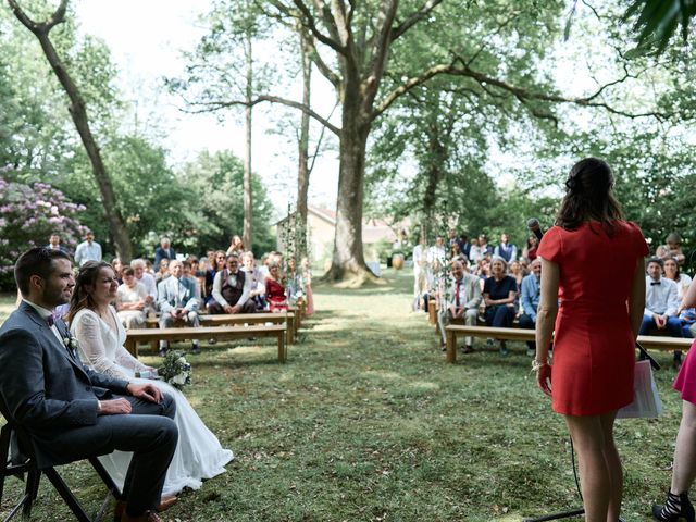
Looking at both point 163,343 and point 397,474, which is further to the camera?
point 163,343

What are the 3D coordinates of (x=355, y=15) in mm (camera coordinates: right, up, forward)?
(244, 8449, 19359)

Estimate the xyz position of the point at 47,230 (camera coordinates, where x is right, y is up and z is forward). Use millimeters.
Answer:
(-9908, 1021, 18516)

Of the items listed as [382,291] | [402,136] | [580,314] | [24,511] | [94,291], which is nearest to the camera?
[580,314]

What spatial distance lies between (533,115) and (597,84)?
2.40 meters

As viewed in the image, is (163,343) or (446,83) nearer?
(163,343)

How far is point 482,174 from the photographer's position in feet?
94.0

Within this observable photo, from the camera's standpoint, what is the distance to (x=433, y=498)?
3627 millimetres

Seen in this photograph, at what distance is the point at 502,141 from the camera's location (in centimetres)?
2431

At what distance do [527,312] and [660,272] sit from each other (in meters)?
1.86

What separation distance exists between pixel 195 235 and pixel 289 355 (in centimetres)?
2872

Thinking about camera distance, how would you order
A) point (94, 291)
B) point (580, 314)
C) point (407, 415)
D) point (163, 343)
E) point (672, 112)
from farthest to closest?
point (672, 112)
point (163, 343)
point (407, 415)
point (94, 291)
point (580, 314)

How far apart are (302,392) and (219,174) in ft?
129

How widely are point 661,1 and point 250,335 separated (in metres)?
7.24

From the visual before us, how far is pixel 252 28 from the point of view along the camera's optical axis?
17672 millimetres

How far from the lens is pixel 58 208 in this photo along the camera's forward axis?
19.6 meters

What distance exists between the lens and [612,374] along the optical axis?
253cm

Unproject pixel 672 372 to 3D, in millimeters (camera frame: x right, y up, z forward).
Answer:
(4064, -1396, 7035)

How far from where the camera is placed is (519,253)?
25594mm

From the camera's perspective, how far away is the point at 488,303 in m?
8.72

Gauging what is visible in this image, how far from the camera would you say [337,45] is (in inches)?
680

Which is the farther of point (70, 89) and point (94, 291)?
point (70, 89)

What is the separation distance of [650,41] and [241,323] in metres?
9.10
